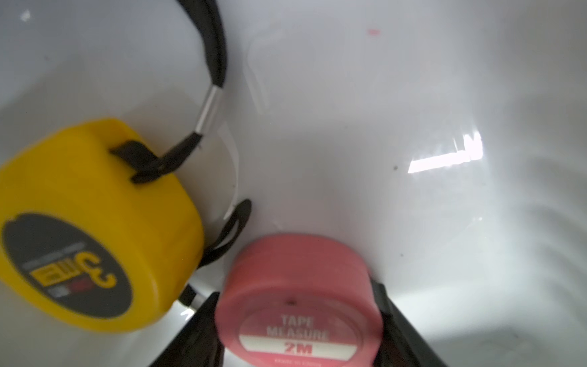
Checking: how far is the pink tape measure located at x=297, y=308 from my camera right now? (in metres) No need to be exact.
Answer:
about 0.07 m
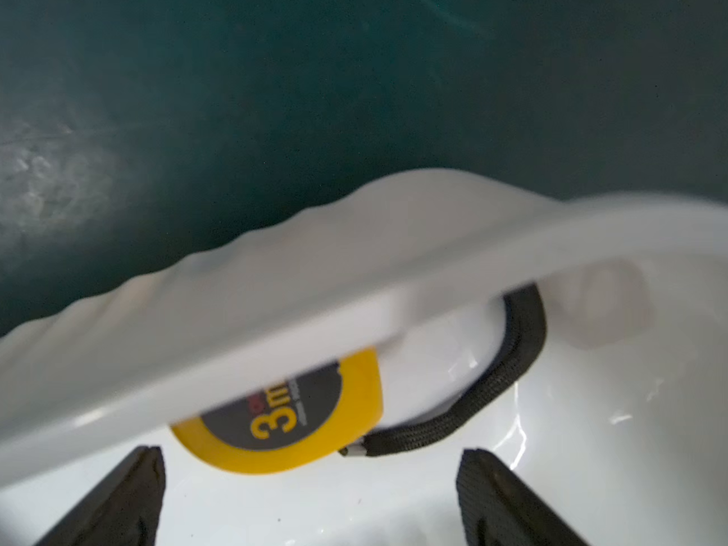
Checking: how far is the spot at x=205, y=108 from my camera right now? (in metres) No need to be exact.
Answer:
about 0.09 m
